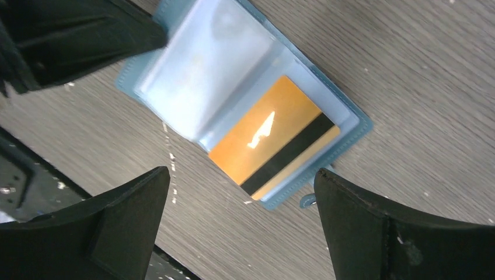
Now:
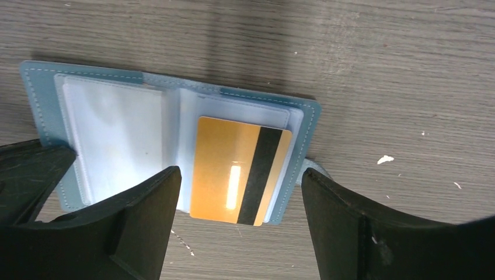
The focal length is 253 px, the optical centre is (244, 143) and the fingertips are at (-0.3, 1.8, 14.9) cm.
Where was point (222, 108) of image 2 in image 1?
[304, 80]
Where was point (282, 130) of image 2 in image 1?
[334, 125]
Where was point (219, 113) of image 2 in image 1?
[299, 81]
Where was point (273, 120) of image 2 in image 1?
[334, 113]
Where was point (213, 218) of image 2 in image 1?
[223, 167]
